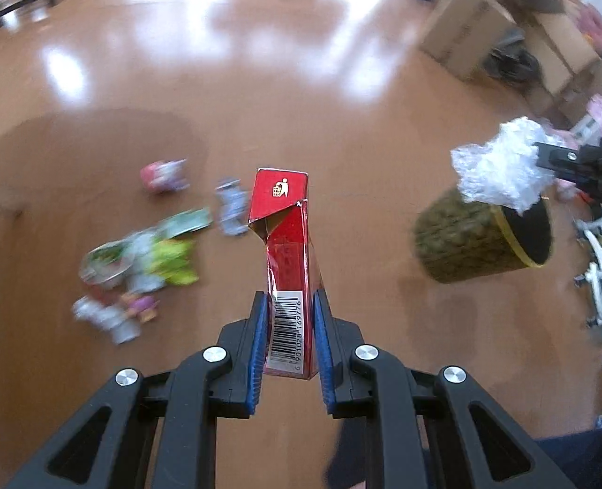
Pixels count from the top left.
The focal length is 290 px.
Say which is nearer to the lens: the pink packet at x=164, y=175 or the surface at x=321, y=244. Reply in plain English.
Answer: Comparing the pink packet at x=164, y=175 and the surface at x=321, y=244, the smaller distance from the camera belongs to the pink packet at x=164, y=175.
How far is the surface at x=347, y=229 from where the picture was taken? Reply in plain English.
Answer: The depth at the surface at x=347, y=229 is 58 cm.
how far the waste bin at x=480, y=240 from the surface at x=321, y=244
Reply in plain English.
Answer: The straight-line distance between the waste bin at x=480, y=240 and the surface at x=321, y=244 is 30 cm.
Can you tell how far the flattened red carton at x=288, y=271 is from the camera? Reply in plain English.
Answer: The flattened red carton at x=288, y=271 has a depth from the camera of 11 cm.
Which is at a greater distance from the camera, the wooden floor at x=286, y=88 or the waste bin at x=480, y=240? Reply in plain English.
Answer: From the camera's viewpoint, the farther of the wooden floor at x=286, y=88 and the waste bin at x=480, y=240 is the wooden floor.
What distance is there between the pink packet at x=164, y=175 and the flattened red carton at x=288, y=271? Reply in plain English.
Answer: The pink packet at x=164, y=175 and the flattened red carton at x=288, y=271 are 45 cm apart.
